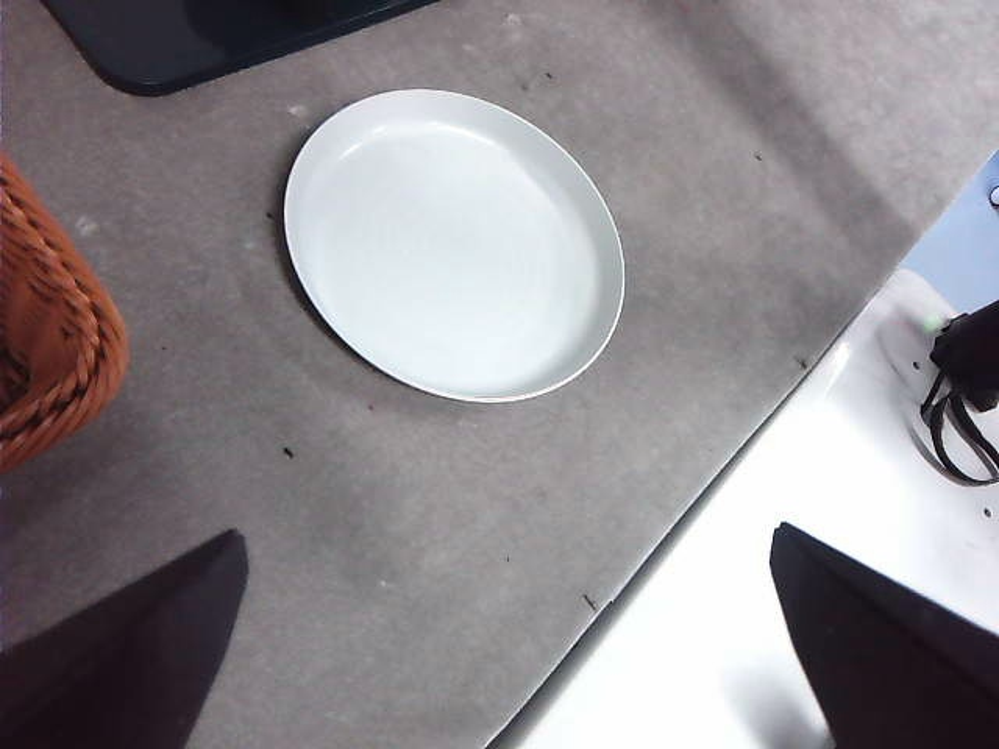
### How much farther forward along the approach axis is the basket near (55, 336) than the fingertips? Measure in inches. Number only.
5.4

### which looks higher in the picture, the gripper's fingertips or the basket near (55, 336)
the basket near (55, 336)

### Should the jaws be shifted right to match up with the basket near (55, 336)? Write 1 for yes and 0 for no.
0

